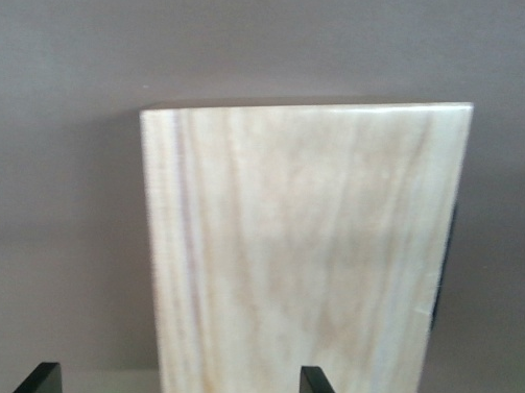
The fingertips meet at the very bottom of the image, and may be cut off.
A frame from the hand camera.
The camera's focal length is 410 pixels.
how much do i slide the jaws over and up or down so they're lined up on the block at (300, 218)
(in m)
0.089 meters right and 0.061 meters up.

Is the block beyond where the jaws end up after a 0.3 meters advance along their pointing direction? Write 1 for yes and 0 for no.
0

